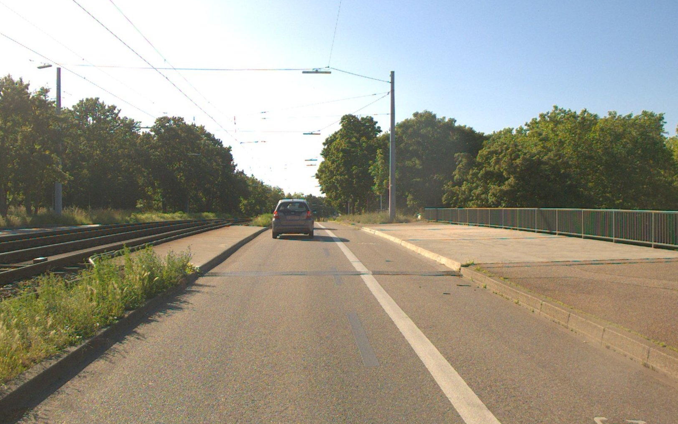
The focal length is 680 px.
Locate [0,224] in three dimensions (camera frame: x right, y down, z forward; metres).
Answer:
(-19.23, 0.69, 37.93)

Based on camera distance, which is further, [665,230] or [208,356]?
[665,230]

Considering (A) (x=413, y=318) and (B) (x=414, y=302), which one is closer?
(A) (x=413, y=318)

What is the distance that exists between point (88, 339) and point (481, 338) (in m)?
4.24

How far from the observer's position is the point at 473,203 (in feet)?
147

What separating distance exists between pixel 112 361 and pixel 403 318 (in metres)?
3.90

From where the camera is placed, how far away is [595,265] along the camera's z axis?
14.0 metres

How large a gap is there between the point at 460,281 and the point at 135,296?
6.62m

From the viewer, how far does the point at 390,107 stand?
51.6m

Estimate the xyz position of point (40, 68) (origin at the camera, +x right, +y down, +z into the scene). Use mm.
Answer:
(-16514, -7566, 36860)

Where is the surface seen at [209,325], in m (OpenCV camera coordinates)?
(-1.58, 1.31, 8.18)

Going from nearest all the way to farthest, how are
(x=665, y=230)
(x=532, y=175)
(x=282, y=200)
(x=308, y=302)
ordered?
(x=308, y=302) < (x=665, y=230) < (x=282, y=200) < (x=532, y=175)

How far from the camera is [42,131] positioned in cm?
4380

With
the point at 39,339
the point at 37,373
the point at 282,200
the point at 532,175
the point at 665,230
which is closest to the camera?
the point at 37,373

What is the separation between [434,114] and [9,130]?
37316 millimetres

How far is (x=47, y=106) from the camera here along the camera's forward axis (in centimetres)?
4393

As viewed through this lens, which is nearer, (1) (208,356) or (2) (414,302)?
(1) (208,356)

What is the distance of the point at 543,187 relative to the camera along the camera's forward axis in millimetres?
40516

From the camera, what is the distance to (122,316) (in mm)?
7939

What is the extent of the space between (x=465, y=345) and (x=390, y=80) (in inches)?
1797

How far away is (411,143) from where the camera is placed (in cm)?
6411

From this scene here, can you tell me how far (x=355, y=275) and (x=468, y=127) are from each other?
52439mm

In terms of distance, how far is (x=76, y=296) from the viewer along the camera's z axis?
28.5ft
